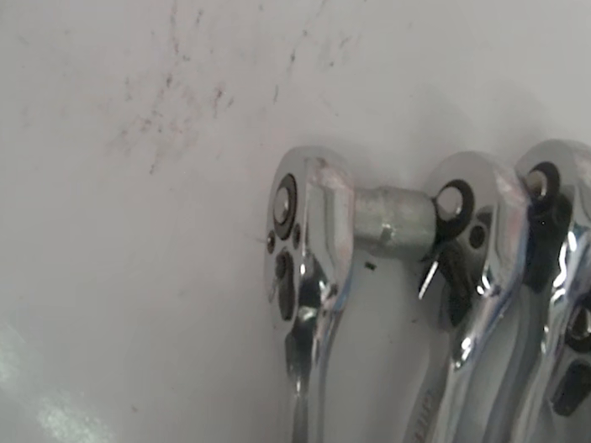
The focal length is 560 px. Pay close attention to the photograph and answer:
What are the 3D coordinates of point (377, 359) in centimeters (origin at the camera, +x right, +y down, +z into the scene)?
(2.1, 3.2, 14.6)

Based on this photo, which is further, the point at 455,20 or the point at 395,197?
the point at 455,20

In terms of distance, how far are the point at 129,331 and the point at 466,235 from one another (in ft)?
0.273

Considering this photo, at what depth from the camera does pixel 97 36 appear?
147mm

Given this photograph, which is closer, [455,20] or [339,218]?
[339,218]

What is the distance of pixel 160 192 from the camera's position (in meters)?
0.143

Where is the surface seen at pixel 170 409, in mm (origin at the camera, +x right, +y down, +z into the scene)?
(-30, 41, 137)

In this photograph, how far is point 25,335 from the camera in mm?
135

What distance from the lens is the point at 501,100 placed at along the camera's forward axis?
0.161 m

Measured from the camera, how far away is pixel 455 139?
157 millimetres

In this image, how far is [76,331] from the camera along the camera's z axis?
5.37 inches

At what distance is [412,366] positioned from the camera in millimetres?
147

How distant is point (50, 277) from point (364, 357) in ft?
0.258

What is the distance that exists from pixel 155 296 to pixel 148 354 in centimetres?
1.3

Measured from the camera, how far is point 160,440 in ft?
0.446

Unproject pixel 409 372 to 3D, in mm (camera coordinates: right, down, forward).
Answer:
(29, 36, 146)

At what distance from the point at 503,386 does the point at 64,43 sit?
5.41 inches

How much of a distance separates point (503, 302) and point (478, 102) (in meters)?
0.057

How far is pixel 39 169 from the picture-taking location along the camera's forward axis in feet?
0.460
